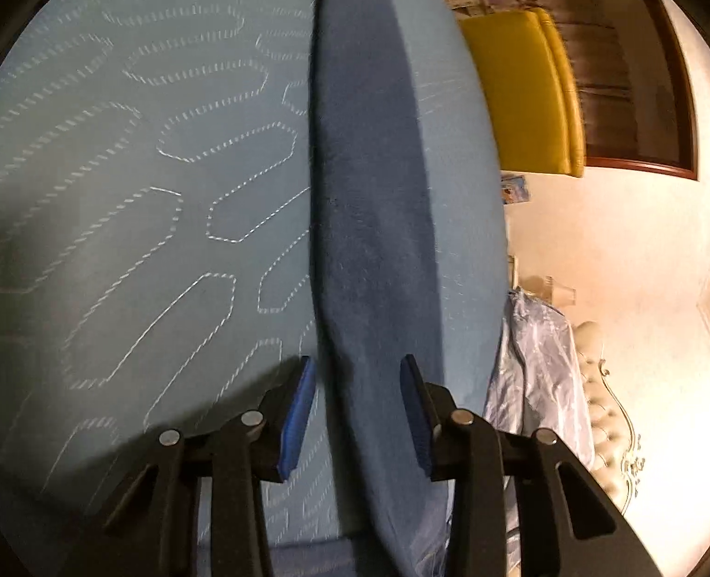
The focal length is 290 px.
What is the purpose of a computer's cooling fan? A cooling fan moves air through the computer to carry heat away from its components.
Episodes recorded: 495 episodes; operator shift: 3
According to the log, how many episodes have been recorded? 495 episodes
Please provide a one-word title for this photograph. Bedroom
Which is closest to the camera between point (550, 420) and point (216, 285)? point (216, 285)
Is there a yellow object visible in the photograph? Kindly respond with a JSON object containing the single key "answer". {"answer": "yes"}
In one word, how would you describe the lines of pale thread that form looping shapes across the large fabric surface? Stitched
